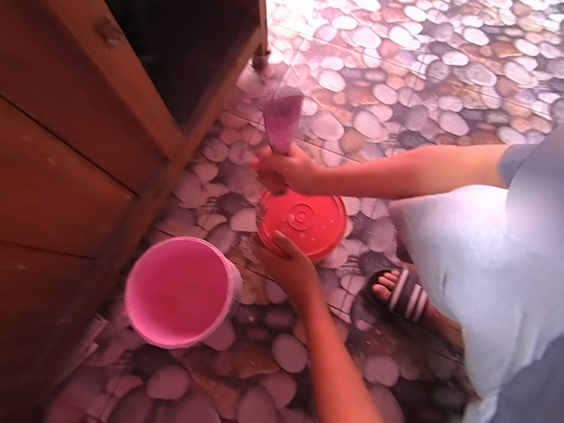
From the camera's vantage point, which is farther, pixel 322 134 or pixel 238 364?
pixel 322 134

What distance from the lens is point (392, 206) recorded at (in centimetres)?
34.6

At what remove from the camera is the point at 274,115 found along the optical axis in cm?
30.3

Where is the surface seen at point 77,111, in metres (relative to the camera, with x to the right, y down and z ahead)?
(-0.267, -0.130, 0.331)

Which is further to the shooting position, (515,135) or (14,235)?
(515,135)

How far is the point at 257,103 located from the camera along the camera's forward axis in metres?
0.785

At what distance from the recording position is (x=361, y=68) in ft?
2.763

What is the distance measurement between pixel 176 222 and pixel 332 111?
559 millimetres

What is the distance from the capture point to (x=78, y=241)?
416 millimetres

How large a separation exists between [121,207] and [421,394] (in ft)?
2.456

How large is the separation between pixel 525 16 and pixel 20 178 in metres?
1.508

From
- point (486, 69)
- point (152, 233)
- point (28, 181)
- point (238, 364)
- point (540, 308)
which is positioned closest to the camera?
point (540, 308)

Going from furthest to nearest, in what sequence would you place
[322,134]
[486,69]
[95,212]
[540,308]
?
[486,69] → [322,134] → [95,212] → [540,308]

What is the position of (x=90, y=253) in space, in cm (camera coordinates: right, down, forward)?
(-33.4, 7.4, 44.2)

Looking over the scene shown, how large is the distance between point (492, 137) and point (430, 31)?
1.464ft

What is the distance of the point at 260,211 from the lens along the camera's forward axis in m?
0.472

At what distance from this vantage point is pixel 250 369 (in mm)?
562

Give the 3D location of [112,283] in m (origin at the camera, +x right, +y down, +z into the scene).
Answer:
(-0.337, 0.143, 0.503)

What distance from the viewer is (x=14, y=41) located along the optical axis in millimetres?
249

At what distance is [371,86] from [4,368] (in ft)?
3.430

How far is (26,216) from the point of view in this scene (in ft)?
1.066

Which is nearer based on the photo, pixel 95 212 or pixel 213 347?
pixel 95 212

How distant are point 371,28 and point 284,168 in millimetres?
865
